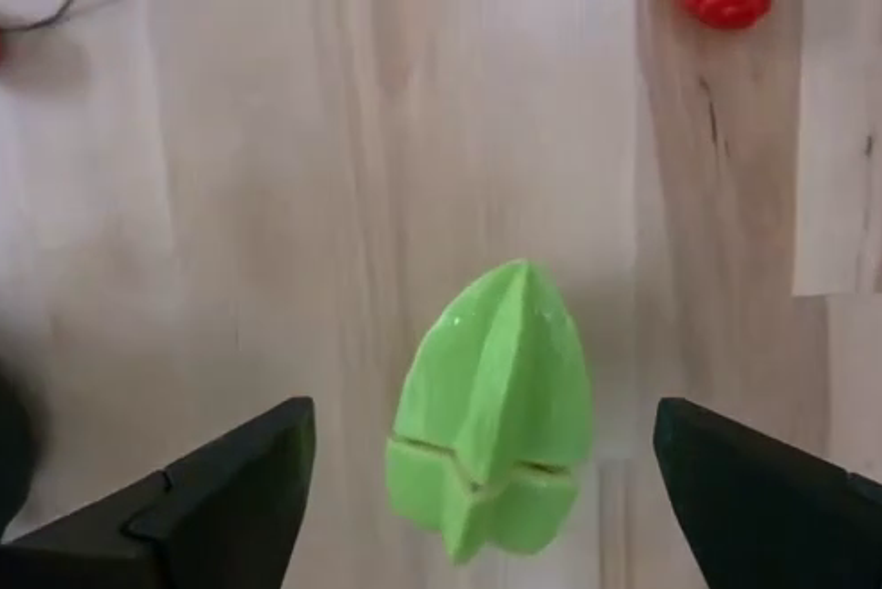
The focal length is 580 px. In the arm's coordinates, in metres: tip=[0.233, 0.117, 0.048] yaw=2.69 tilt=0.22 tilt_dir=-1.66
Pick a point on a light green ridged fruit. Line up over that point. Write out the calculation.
Light green ridged fruit: pixel (487, 446)
Spot straight below the gripper: (498, 392)
Gap right in the image ≈ -0.002 m
Gap up in the image ≈ -0.013 m
Image right, in the arm's axes = (cos(yaw), sin(yaw)) = (cos(2.69), sin(2.69)) = (-0.900, 0.436)
Image up, in the arm's axes = (-sin(yaw), cos(yaw)) = (-0.436, -0.900)
Move = gap right × image right + gap up × image up = -0.002 × (-0.900, 0.436) + (-0.013) × (-0.436, -0.900) = (0.007, 0.011) m
New position = tip + move = (0.233, 0.117) + (0.007, 0.011) = (0.240, 0.128) m
Distance to move = √(0.007² + 0.011²) = 0.013 m
Lined up to begin with (within 0.02 m)? 0.013 < 0.02, so yes
